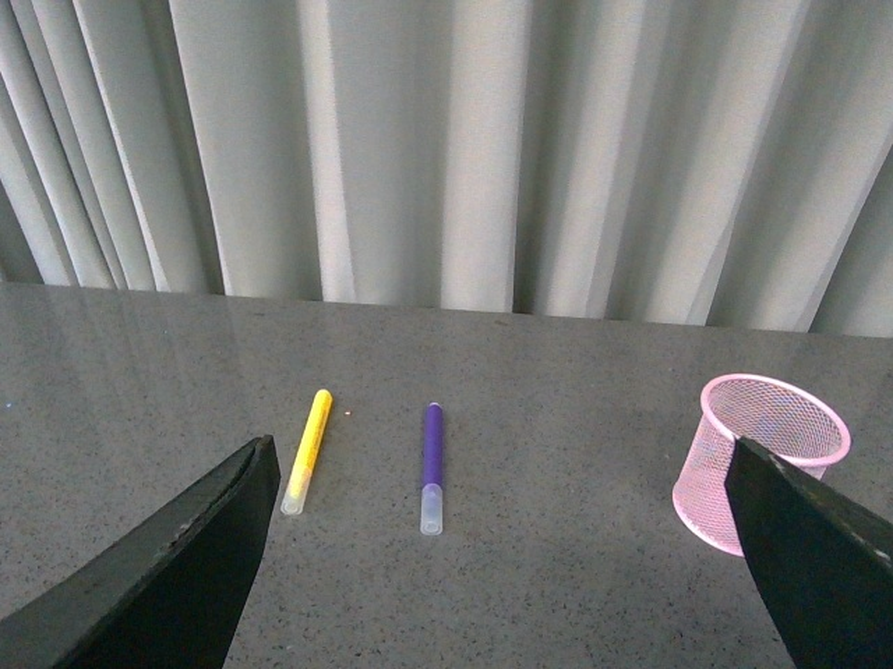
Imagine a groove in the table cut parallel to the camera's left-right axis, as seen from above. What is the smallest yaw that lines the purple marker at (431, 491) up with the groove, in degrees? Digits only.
89
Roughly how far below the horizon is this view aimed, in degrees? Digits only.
30
